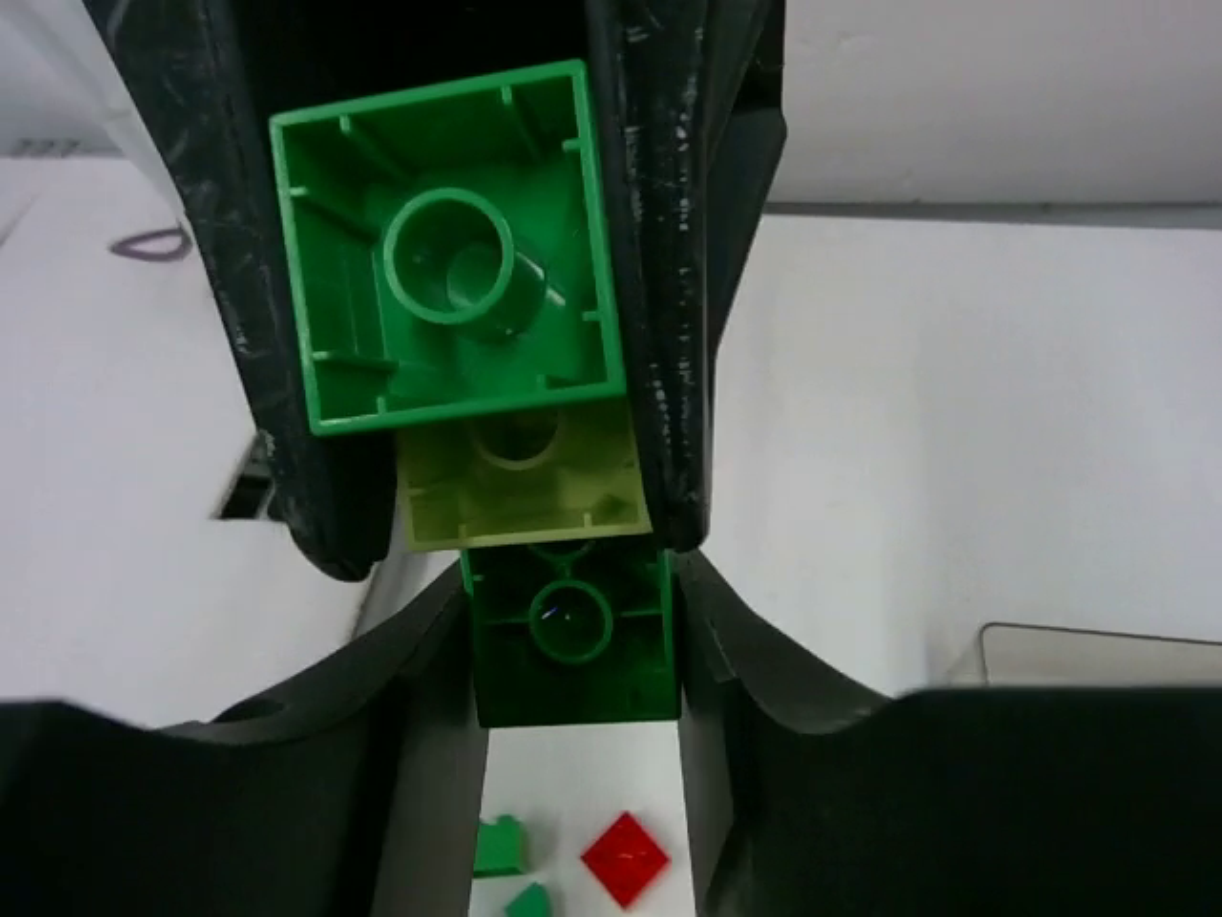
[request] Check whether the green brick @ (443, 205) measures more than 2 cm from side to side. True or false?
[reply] True
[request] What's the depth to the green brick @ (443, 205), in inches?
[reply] The depth is 3 in.
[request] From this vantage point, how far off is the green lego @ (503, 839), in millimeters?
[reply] About 354 mm from the camera.
